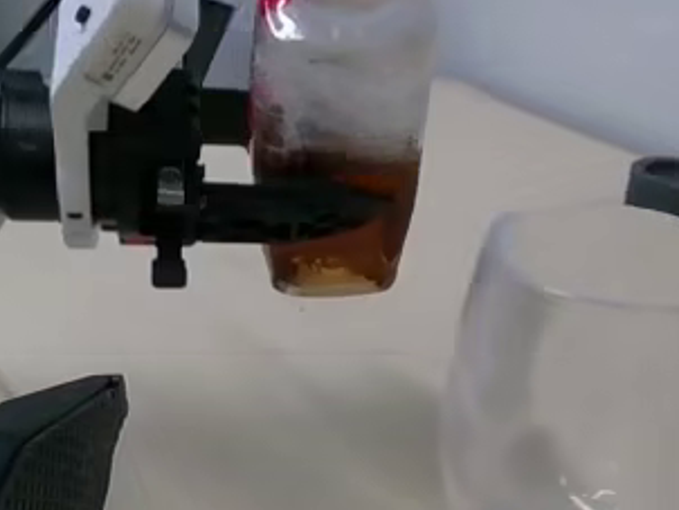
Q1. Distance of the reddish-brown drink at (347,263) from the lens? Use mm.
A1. 336

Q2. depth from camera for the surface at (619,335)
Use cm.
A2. 18.1

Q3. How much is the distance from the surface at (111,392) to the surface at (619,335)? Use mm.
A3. 119

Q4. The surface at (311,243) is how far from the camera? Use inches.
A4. 12.8

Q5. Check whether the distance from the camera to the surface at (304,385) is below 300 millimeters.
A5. No.

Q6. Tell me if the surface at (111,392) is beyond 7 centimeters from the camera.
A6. Yes.

